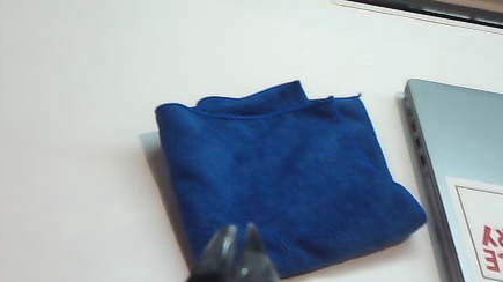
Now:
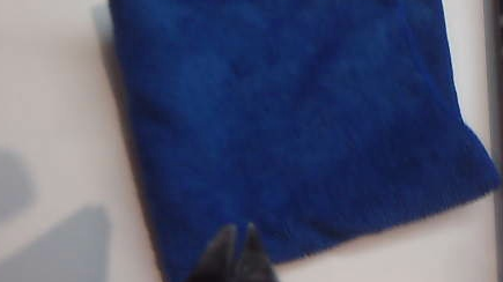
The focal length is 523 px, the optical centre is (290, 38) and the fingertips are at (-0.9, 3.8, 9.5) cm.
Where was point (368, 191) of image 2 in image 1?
[336, 224]
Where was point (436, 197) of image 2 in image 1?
[383, 223]
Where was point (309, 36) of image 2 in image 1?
[285, 142]
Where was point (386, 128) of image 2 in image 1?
[344, 192]
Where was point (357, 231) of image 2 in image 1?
[332, 248]
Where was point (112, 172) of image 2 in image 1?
[157, 224]
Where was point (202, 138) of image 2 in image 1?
[220, 192]
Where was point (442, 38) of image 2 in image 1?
[374, 142]
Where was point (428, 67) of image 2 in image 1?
[368, 159]
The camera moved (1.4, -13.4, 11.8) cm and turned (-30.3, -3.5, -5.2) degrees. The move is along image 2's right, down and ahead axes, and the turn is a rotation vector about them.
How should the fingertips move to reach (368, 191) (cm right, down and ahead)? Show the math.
In image 1: (336, 224)
Lens distortion: small
Corrected for the turn = (336, 224) rotated by (30.3, 3.5, 5.2) degrees = (362, -56)
Parallax in y = -56 - 191 = -247 px
Pixels from centre = -56 - 38 = -94 px
Depth = (focal length * move down - pixels from centre * move ahead) / parallax = (523 * (-13.4) - (-94) * 11.8) / (-247) = (-7008.2 - (-1109.2)) / (-247) = -5899 / (-247) = 23.9 cm
Right of the camera = (x - centre x) * depth / focal length = (368 - 290) * 23.9 / 523 = 3.6 cm
Down from the camera = (y - centre y) * depth / focal length = (191 - 38) * 23.9 / 523 = 7.0 cm
From the fingertips = (right, down, depth) - fingertips = (3.6, 7.0, 23.9) - (-0.9, 3.8, 9.5) = (4.5, 3.2, 14.4) cm
Between the fingers? no
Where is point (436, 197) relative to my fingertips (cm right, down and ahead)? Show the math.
In image 1: (383, 223)
Lens distortion: small
Corrected for the turn = (383, 223) rotated by (30.3, 3.5, 5.2) degrees = (408, -52)
Parallax in y = -52 - 197 = -249 px
Pixels from centre = -52 - 38 = -90 px
Depth = (focal length * move down - pixels from centre * move ahead) / parallax = (523 * (-13.4) - (-90) * 11.8) / (-249) = (-7008.2 - (-1062)) / (-249) = -5946.2 / (-249) = 23.9 cm
Right of the camera = (x - centre x) * depth / focal length = (436 - 290) * 23.9 / 523 = 6.7 cm
Down from the camera = (y - centre y) * depth / focal length = (197 - 38) * 23.9 / 523 = 7.3 cm
From the fingertips = (right, down, depth) - fingertips = (6.7, 7.3, 23.9) - (-0.9, 3.8, 9.5) = (7.6, 3.5, 14.4) cm
Between the fingers? no
